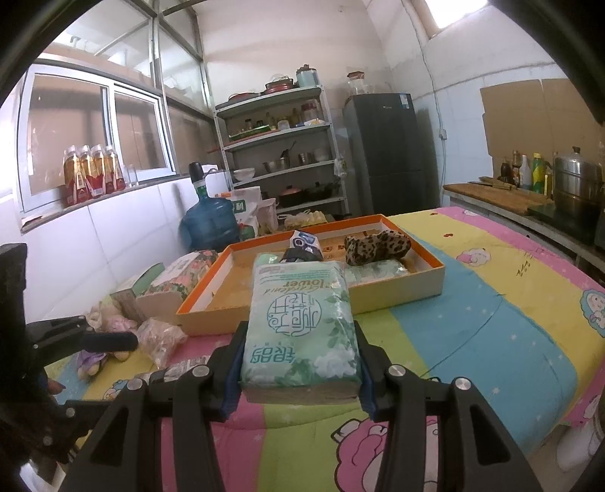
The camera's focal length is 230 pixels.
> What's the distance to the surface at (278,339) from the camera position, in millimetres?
Around 93 mm.
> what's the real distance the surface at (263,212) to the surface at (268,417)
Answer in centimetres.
Around 145.7 cm.
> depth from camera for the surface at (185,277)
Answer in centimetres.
Around 28.3 cm.
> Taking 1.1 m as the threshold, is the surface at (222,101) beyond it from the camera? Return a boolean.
True
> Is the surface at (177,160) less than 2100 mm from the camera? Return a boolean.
True
